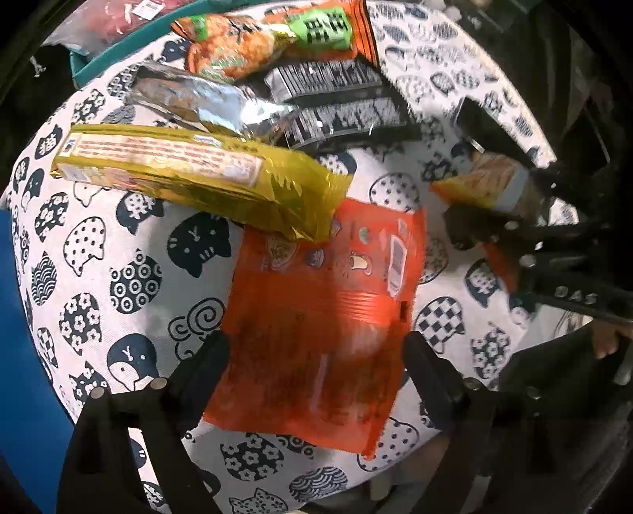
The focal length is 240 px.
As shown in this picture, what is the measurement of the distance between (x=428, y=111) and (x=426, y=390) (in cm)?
22.7

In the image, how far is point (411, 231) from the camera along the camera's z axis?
0.14m

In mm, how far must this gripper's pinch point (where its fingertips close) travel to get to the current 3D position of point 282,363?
30

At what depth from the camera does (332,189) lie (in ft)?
0.39

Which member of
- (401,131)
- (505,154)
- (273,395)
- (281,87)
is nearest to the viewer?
(273,395)

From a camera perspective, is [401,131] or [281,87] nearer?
[281,87]

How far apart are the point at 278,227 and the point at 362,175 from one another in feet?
0.26

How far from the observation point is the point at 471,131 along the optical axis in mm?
170

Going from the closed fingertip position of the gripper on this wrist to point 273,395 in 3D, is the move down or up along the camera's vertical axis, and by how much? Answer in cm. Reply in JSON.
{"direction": "down", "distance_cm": 2.8}

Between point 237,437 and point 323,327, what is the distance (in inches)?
3.73

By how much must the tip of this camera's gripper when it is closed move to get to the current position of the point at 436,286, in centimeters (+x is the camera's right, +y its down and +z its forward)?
(8.3, -2.1, 2.1)

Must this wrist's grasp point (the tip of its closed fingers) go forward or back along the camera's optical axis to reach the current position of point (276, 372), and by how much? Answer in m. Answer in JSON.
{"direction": "back", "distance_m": 0.025}

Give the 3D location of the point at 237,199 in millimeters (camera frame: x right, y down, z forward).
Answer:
(-36, -31, 106)

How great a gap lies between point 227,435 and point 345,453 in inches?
2.95

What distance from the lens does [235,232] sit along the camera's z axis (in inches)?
5.52

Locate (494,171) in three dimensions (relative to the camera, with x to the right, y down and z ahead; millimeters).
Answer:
(107, -56, 107)

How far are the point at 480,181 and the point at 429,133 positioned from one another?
0.10m

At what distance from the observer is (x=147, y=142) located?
0.09 metres

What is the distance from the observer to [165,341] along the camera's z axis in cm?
12.1

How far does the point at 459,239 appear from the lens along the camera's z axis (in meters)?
0.16

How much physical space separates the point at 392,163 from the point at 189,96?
0.495 feet

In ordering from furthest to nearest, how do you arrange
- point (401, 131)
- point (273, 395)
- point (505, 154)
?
1. point (505, 154)
2. point (401, 131)
3. point (273, 395)

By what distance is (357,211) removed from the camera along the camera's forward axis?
0.13m

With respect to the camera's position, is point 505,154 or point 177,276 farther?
point 505,154

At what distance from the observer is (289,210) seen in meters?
0.11

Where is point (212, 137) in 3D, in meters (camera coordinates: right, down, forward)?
(-0.051, -0.064, 0.100)
